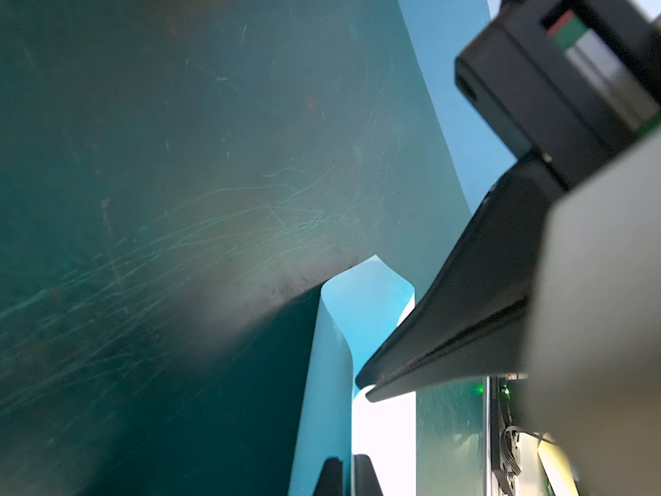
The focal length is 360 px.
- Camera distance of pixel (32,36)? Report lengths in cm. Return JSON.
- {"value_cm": 9.8}
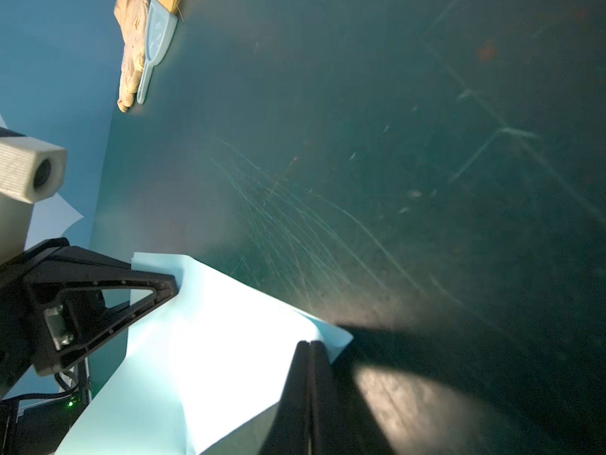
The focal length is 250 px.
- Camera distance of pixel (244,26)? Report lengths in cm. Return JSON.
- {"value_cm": 16.8}
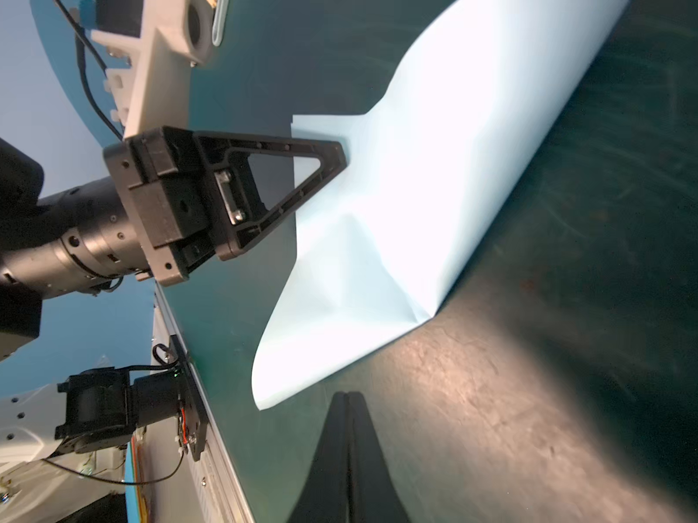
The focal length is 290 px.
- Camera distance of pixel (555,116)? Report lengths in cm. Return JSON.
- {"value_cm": 10.1}
